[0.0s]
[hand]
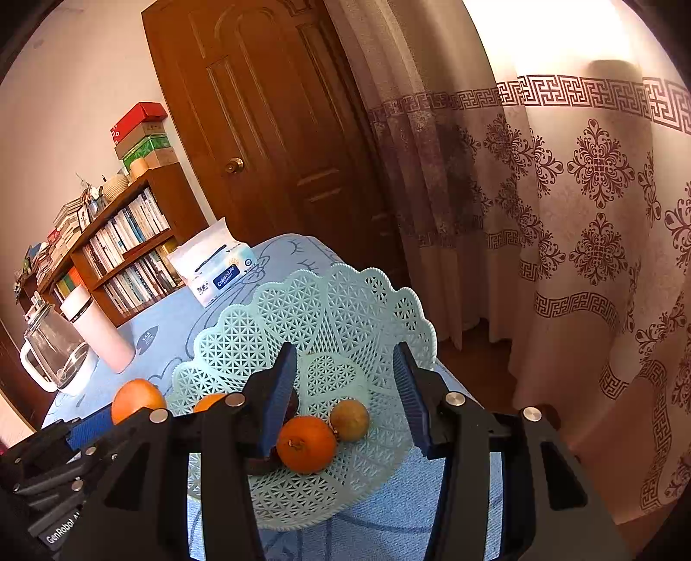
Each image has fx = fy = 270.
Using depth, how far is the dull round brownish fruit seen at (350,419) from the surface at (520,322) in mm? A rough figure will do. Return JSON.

{"value_mm": 648}

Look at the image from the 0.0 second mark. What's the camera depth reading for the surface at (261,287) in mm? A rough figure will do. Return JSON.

{"value_mm": 251}

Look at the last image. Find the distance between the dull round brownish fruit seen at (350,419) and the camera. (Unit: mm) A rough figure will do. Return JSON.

{"value_mm": 147}

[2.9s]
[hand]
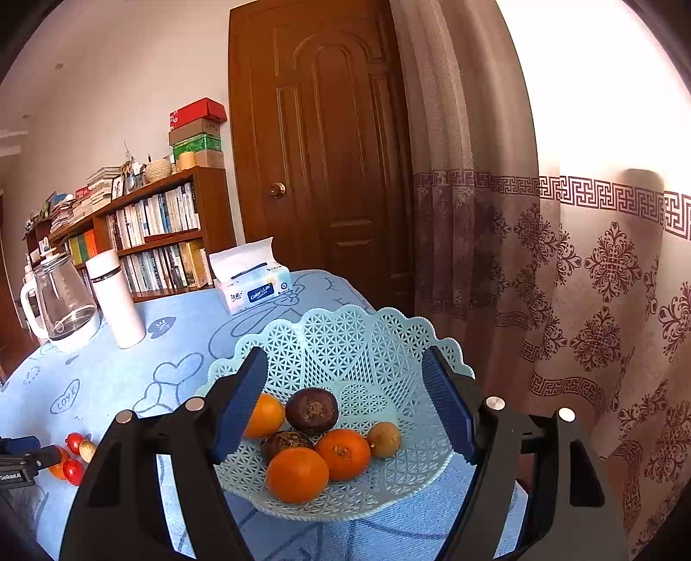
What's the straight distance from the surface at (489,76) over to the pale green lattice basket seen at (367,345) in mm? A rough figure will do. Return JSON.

{"value_mm": 749}

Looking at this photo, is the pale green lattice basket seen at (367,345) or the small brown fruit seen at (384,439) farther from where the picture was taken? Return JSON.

{"value": "pale green lattice basket"}

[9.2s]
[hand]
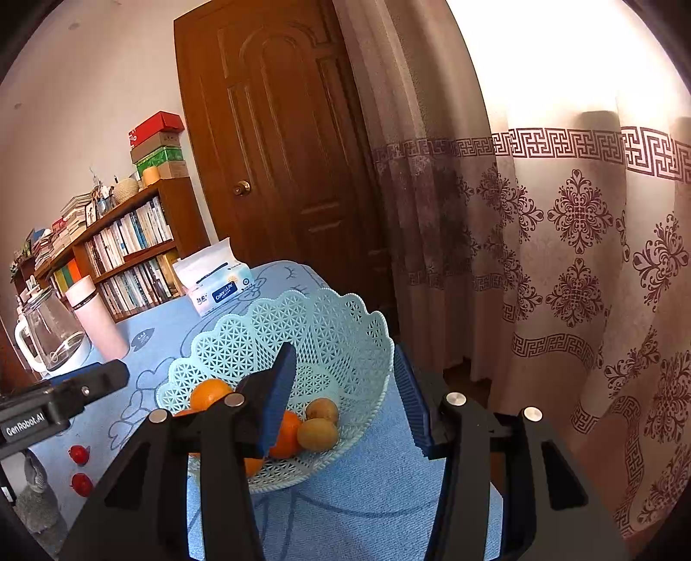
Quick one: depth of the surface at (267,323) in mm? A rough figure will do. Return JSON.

{"value_mm": 287}

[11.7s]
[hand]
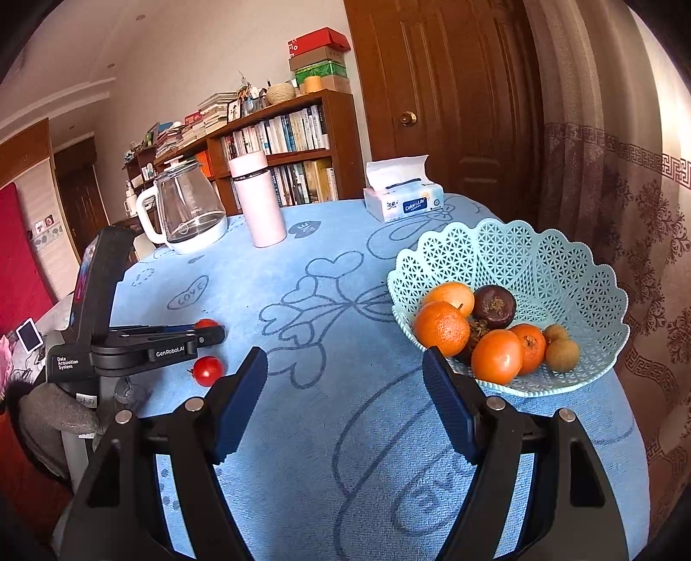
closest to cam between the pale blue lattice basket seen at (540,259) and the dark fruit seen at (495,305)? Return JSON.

{"value": "dark fruit"}

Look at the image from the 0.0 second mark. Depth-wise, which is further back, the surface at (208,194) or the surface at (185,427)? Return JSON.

{"value": "surface at (208,194)"}

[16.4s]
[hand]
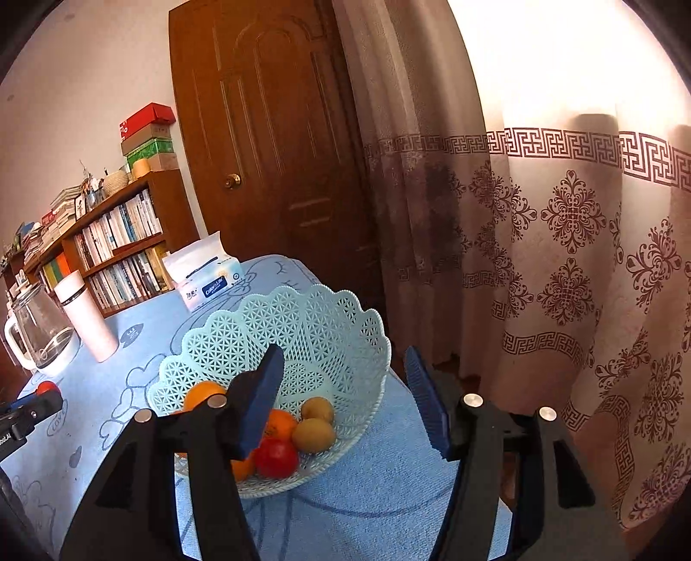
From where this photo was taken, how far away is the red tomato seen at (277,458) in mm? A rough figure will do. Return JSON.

{"value_mm": 129}

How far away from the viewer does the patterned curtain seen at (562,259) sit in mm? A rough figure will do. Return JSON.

{"value_mm": 356}

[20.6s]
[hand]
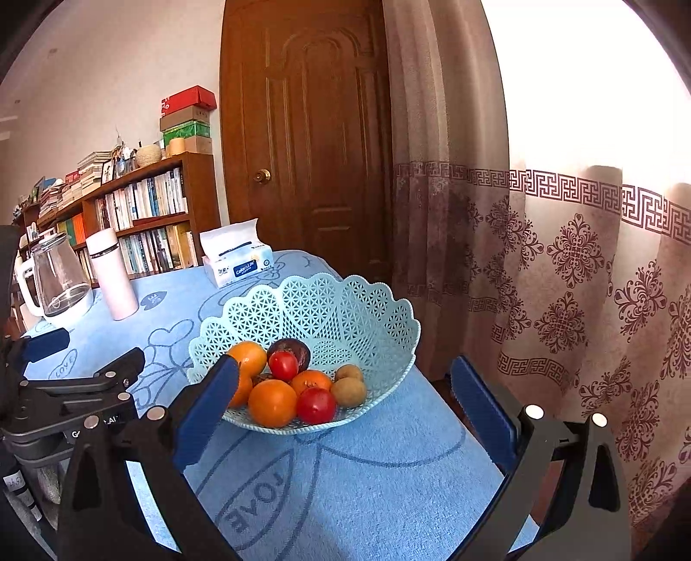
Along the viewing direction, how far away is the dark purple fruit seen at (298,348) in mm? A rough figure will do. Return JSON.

{"value_mm": 246}

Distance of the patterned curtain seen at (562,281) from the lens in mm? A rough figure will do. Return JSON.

{"value_mm": 392}

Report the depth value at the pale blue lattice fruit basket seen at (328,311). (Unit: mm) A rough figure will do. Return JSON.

{"value_mm": 318}

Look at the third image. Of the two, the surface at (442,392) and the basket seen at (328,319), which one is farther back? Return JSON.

{"value": "basket seen at (328,319)"}

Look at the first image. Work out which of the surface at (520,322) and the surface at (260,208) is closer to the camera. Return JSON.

{"value": "surface at (520,322)"}

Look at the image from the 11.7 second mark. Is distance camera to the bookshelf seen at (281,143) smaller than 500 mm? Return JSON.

{"value": false}

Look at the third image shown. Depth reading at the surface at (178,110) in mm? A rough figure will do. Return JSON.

{"value_mm": 892}

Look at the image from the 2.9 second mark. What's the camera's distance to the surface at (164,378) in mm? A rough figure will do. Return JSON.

{"value_mm": 262}

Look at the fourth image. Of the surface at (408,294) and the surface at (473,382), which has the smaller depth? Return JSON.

{"value": "surface at (473,382)"}

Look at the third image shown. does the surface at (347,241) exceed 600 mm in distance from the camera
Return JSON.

{"value": true}

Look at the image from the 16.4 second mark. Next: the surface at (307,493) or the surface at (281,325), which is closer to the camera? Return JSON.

{"value": "surface at (307,493)"}

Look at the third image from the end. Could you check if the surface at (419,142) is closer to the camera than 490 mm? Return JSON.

{"value": false}

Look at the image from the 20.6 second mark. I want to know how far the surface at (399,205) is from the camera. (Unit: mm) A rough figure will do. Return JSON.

{"value_mm": 909}

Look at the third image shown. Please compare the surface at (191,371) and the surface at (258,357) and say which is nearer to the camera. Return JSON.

{"value": "surface at (191,371)"}

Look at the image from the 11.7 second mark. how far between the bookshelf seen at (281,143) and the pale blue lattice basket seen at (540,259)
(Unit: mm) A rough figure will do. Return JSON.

{"value_mm": 1224}

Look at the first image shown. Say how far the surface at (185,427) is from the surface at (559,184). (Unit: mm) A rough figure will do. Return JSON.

{"value_mm": 481}

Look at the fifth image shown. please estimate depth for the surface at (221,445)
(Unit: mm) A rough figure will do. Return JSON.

{"value_mm": 57}

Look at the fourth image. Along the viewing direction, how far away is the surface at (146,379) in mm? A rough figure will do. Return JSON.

{"value_mm": 213}

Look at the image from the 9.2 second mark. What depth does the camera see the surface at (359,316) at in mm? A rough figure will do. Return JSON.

{"value_mm": 238}

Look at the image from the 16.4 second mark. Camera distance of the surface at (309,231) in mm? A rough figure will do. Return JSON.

{"value_mm": 1163}

